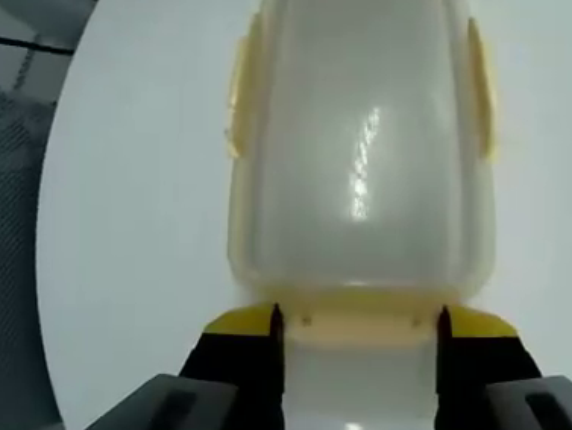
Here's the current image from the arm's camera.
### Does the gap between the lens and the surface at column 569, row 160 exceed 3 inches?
yep

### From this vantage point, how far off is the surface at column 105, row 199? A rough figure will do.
about 6 inches

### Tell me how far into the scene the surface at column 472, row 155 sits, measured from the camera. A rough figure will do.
about 5 inches

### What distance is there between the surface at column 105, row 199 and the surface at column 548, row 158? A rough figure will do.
about 9 inches

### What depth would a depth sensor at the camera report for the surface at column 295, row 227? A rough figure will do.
about 5 inches

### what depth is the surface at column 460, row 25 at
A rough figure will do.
about 5 inches

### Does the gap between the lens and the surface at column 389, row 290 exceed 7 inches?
nope

